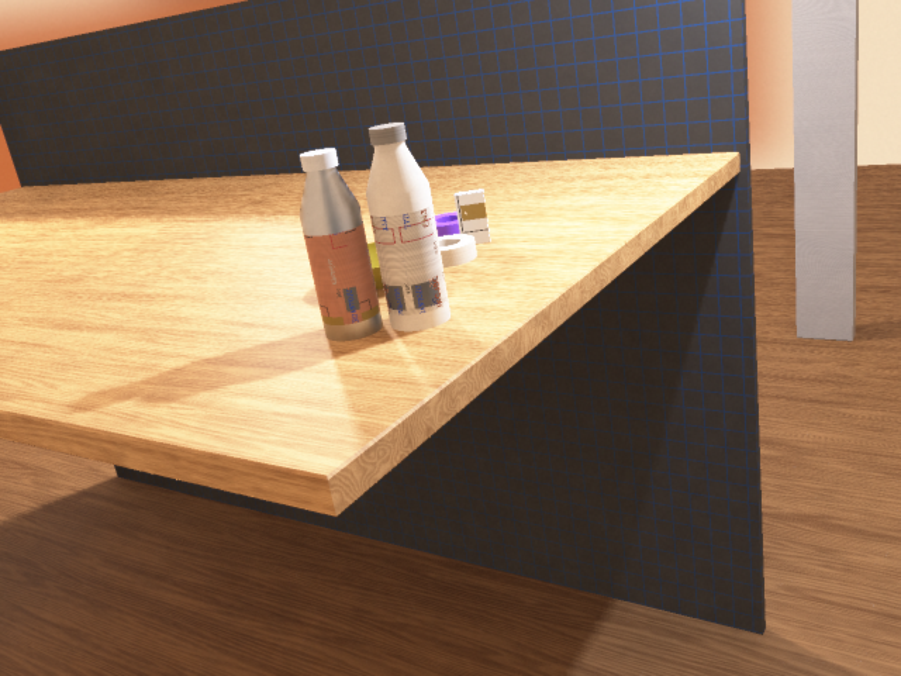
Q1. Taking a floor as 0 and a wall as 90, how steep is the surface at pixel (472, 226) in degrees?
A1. 90

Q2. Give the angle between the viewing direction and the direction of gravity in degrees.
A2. 69

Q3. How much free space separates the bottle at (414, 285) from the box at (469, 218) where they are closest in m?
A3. 0.21

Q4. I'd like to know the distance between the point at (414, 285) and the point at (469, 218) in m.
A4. 0.27

